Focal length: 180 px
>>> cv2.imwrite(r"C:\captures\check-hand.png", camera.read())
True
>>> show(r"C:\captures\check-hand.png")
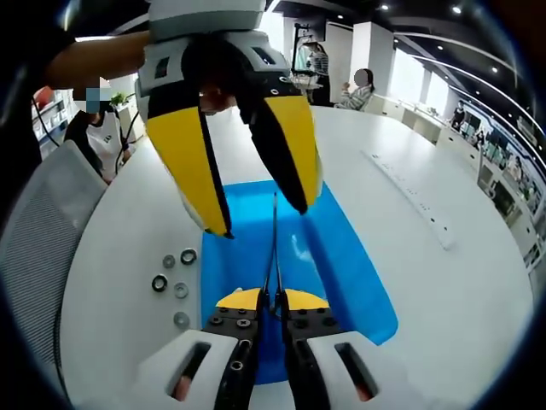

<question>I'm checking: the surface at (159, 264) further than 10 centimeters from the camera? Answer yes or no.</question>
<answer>Yes.</answer>
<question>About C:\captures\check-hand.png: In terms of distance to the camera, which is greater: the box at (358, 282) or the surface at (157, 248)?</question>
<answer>The surface at (157, 248).</answer>
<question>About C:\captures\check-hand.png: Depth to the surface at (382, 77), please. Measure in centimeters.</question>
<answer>~268.7 centimeters.</answer>
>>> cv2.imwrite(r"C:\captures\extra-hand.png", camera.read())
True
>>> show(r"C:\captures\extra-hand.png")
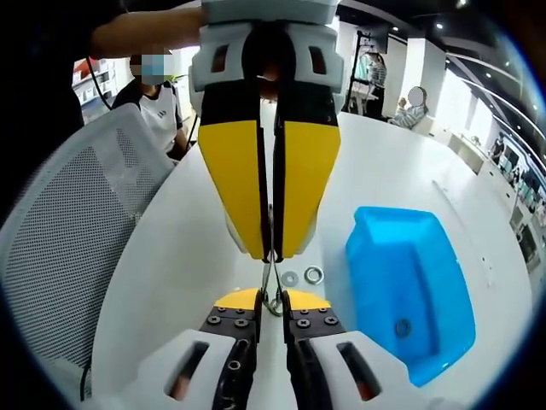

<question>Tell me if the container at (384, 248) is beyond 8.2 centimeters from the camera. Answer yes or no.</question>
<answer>Yes.</answer>
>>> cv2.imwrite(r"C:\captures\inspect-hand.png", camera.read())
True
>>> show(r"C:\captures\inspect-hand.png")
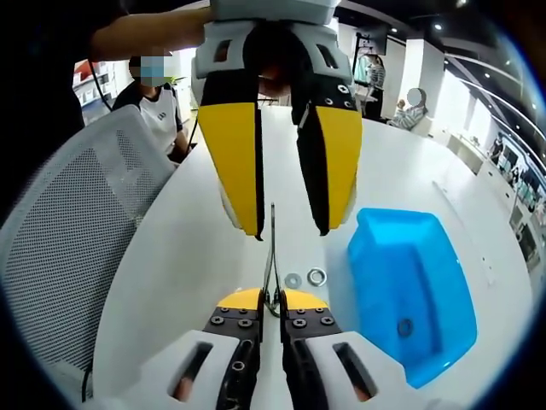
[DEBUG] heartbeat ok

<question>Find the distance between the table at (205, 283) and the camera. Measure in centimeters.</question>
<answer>~15.2 centimeters.</answer>
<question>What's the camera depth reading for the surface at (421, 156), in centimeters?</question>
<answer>~41.8 centimeters.</answer>
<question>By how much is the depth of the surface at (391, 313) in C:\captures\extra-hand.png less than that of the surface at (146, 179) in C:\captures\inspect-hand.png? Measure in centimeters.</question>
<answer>11.8 centimeters.</answer>
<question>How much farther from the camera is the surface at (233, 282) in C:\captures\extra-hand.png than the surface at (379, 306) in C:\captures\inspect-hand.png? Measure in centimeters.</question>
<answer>5.2 centimeters.</answer>
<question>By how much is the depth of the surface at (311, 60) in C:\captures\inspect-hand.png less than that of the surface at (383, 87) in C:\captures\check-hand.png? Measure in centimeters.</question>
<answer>278.2 centimeters.</answer>
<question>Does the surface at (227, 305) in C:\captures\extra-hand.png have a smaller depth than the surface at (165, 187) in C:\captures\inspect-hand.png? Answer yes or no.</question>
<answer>Yes.</answer>
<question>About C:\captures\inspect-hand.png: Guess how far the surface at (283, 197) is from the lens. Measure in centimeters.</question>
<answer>~24.3 centimeters.</answer>
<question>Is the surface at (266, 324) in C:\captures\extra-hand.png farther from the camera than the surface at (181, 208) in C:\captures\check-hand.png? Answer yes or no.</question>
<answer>No.</answer>
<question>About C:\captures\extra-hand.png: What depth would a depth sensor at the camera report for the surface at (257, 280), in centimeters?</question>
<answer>~15.8 centimeters.</answer>
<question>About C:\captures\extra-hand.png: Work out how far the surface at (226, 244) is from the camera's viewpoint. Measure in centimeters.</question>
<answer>~18.3 centimeters.</answer>
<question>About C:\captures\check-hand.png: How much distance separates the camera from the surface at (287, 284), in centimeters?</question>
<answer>~15.5 centimeters.</answer>
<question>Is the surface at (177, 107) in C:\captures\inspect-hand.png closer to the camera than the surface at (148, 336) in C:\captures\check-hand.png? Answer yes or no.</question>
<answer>No.</answer>
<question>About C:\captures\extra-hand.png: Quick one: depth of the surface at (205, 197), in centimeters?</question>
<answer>~23.5 centimeters.</answer>
